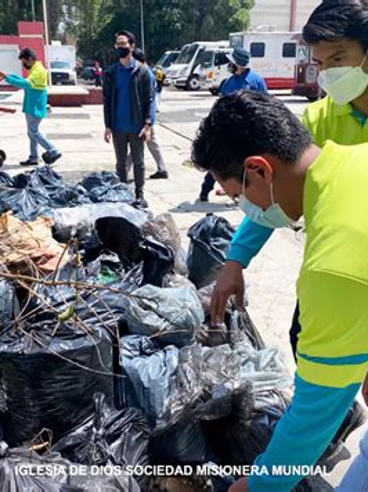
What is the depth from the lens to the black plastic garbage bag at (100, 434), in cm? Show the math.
Edges: (52, 447), (148, 447)
Physical size parallel to the image plane ≈ 35.1 cm
Apparent size = 148 − 52 = 96 px
Focal length ≈ 550 px
Depth = focal length × physical size / apparent size = 550 × 35.1 / 96 = 201.1 cm
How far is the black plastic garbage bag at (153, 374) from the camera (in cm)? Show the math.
Edges: (151, 338), (151, 424)
Physical size parallel to the image plane ≈ 35.7 cm
Apparent size = 424 − 338 = 86 px
Depth = focal length × physical size / apparent size = 550 × 35.7 / 86 = 228.3 cm
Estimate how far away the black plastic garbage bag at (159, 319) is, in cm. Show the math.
Edges: (123, 315), (204, 316)
Physical size parallel to the image plane ≈ 37.9 cm
Apparent size = √((204 − 123)² + (316 − 315)²) = 81 px
Depth = focal length × physical size / apparent size = 550 × 37.9 / 81 = 257.3 cm
